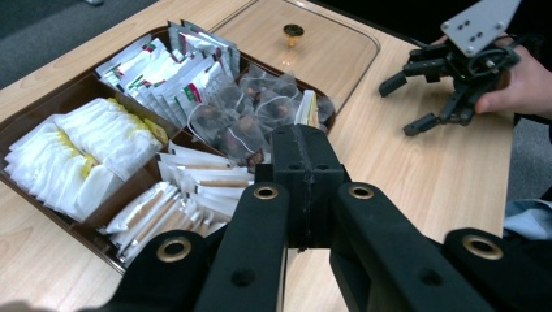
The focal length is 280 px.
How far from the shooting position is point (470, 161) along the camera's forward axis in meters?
0.368

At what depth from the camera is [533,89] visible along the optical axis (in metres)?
0.326

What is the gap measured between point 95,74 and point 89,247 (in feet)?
0.631

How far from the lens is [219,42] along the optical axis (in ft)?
1.087

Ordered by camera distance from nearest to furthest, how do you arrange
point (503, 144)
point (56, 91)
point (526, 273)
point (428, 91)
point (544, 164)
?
1. point (526, 273)
2. point (56, 91)
3. point (503, 144)
4. point (428, 91)
5. point (544, 164)

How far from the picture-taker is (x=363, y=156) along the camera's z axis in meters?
0.352

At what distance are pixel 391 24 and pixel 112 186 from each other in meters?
0.561

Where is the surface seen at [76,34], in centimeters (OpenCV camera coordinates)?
(-98.9, -60.4, 139.1)

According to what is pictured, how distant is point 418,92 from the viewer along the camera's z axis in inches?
16.97

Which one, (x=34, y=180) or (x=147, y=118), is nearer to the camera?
(x=34, y=180)

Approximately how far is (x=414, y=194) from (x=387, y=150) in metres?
0.065

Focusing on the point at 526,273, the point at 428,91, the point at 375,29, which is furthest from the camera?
the point at 375,29

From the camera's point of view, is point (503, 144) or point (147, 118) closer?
point (147, 118)

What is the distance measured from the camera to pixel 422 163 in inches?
14.09

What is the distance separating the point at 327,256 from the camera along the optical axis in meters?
0.281

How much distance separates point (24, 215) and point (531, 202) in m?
0.620

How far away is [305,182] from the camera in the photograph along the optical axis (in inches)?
3.45

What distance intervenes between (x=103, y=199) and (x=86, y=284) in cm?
7.4

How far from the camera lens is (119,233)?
227mm

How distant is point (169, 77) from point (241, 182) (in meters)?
0.144

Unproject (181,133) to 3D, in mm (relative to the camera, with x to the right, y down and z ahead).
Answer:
(-92, -22, 280)

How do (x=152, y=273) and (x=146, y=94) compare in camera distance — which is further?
(x=146, y=94)

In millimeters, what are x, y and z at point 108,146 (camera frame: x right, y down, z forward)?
(-166, -9, 280)
